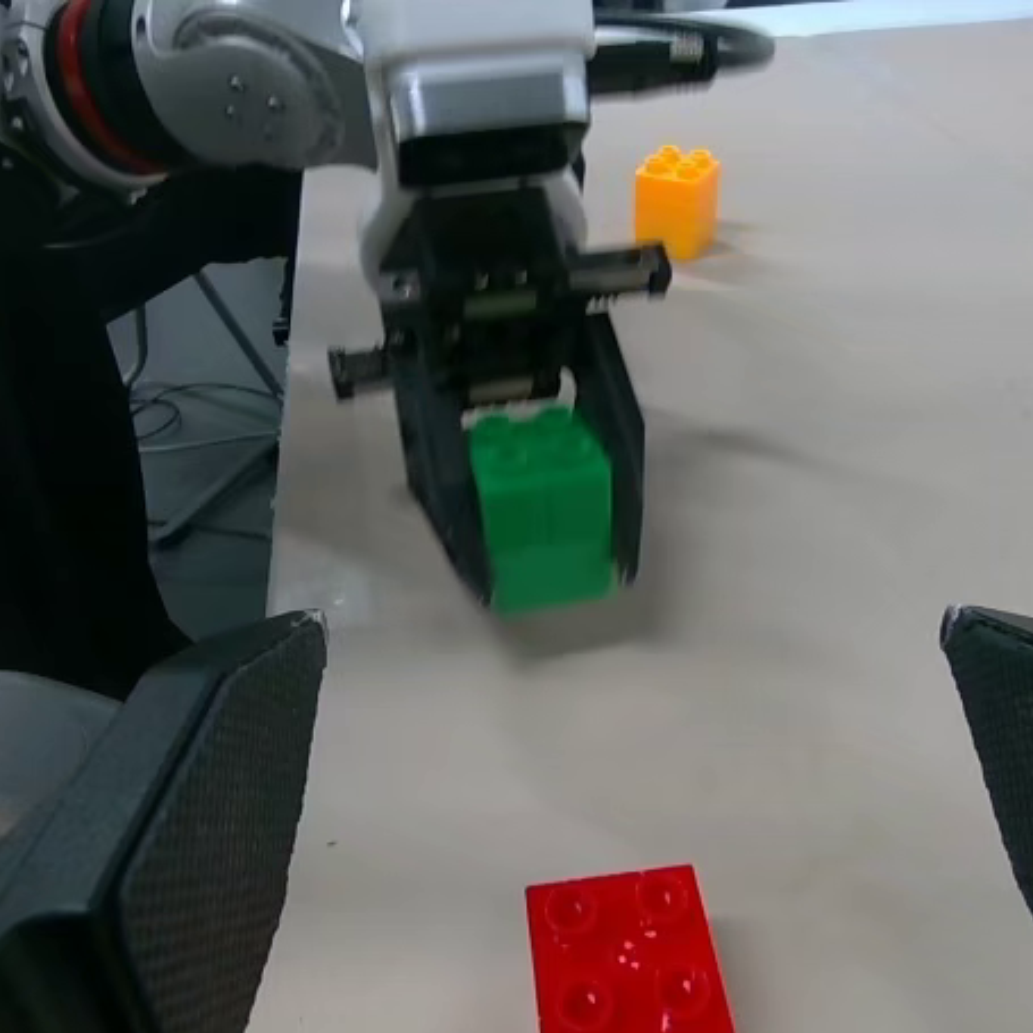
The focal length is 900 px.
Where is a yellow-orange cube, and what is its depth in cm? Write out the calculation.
Pixel: (677, 182)
Endpoints: (677, 148), (677, 259)
Span in pixels = 259 − 148 = 111 px
True span ≈ 4.9 cm
Depth = focal length × true span / span in pixels = 900 × 4.9 / 111 = 39.7 cm
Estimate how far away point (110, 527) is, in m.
0.893
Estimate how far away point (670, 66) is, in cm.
24.2
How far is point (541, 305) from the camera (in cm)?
23.5
